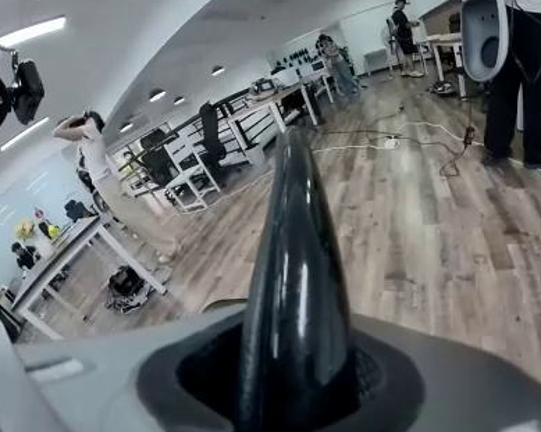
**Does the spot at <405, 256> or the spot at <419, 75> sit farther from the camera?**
spot at <419, 75>

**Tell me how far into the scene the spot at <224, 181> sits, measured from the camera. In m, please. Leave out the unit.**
3.06

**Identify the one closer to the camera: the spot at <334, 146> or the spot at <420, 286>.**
spot at <420, 286>

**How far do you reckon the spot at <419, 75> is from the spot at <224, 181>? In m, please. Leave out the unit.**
4.82

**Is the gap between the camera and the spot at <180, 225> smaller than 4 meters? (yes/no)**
yes

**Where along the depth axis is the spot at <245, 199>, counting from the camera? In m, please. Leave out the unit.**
2.23

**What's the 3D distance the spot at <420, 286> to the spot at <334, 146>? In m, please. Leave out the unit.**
1.92

